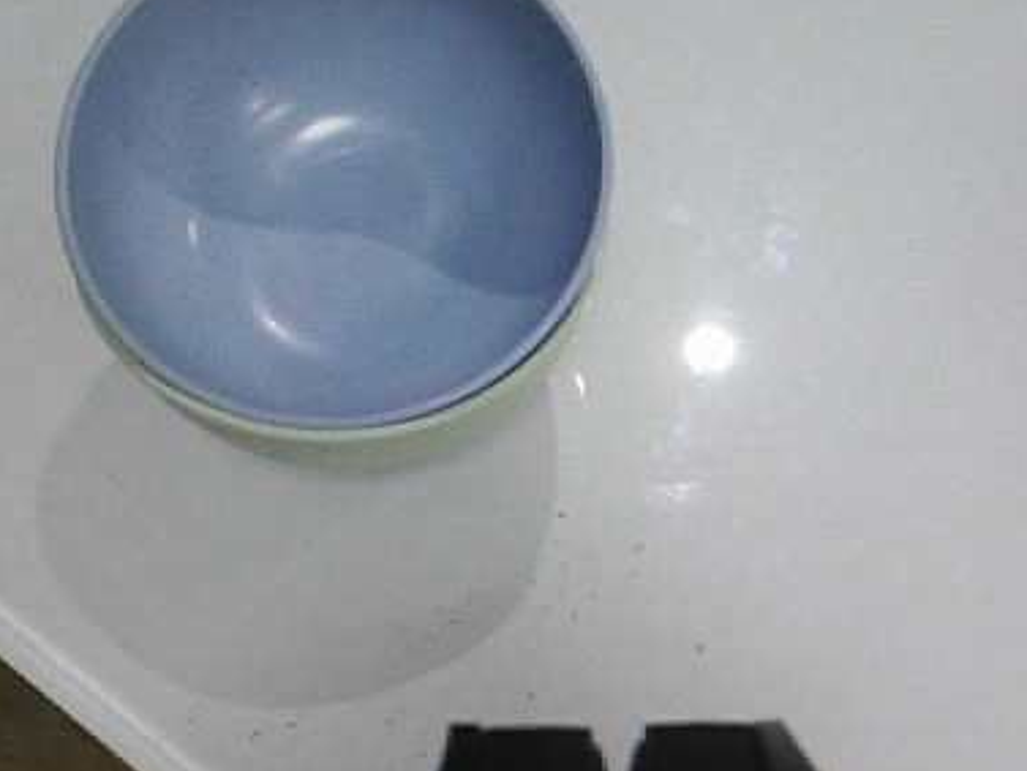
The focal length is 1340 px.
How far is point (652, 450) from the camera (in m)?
0.383
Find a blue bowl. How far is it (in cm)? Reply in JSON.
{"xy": [333, 148], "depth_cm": 38.0}
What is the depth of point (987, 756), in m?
0.348
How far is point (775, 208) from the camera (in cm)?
42.5
